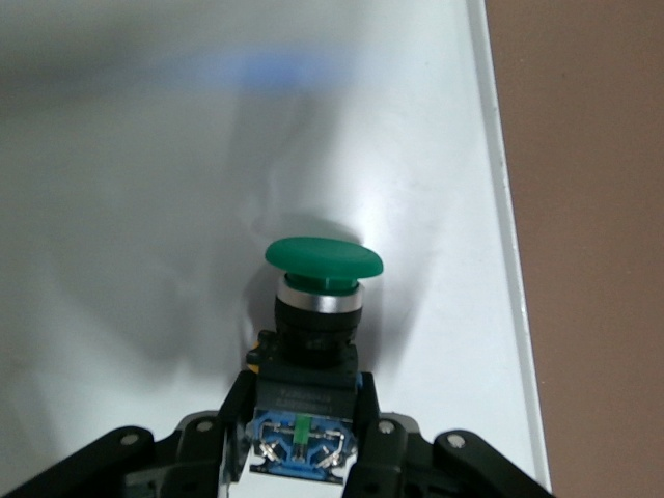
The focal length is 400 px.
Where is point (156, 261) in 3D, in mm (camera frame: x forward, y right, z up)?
(170, -76, -5)

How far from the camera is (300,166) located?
0.543 ft

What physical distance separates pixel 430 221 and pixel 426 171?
22 millimetres

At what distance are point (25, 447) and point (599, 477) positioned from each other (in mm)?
312

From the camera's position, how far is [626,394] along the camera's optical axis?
231mm

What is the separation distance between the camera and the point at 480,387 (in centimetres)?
19.6

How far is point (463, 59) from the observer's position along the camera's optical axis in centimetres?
16.2

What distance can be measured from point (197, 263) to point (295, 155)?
62 mm

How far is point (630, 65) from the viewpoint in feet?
0.627

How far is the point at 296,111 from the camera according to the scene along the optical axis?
0.527 ft

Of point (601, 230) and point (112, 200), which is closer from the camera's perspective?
point (112, 200)

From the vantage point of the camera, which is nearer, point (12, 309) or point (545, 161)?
point (12, 309)

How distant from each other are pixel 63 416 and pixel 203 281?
90 millimetres

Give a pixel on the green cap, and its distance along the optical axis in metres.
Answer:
(322,259), 0.123 metres

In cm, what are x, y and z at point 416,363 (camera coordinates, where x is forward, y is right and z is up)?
(18.9, 3.9, -5.3)

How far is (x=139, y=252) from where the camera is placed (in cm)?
16.8

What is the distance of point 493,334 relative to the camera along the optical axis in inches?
7.52
